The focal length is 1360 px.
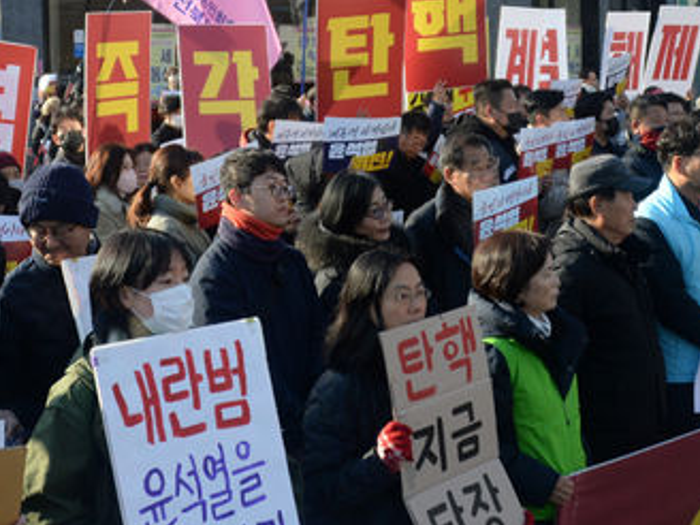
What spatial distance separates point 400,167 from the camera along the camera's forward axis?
8090 millimetres

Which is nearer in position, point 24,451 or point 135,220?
point 24,451

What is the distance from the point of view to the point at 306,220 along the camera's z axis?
17.7 feet

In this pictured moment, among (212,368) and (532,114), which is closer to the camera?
(212,368)

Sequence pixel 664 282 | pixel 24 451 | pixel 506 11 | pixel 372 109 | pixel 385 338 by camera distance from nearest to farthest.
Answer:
pixel 24 451, pixel 385 338, pixel 664 282, pixel 372 109, pixel 506 11

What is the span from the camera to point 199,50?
812 centimetres

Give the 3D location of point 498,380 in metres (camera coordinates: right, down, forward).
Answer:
(0.46, 0.36, 4.18)

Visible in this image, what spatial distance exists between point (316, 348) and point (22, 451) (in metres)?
1.92

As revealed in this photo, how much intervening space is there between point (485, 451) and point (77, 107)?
8153 millimetres

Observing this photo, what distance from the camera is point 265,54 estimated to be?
8381mm

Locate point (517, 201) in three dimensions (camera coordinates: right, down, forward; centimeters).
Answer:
(73, -26, 591)

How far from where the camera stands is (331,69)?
8.67 metres

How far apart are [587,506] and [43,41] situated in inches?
734

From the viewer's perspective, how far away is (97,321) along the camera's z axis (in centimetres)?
364

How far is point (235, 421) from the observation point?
3426mm

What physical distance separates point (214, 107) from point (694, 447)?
4.28 meters

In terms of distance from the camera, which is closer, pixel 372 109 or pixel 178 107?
pixel 372 109

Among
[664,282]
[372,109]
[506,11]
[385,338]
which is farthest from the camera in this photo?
[506,11]

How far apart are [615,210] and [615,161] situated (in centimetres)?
20

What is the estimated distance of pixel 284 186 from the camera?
479 cm

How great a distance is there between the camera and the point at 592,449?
520 cm

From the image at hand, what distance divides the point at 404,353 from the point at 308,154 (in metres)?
3.32

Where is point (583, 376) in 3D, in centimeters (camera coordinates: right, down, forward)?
(88, 43, 511)
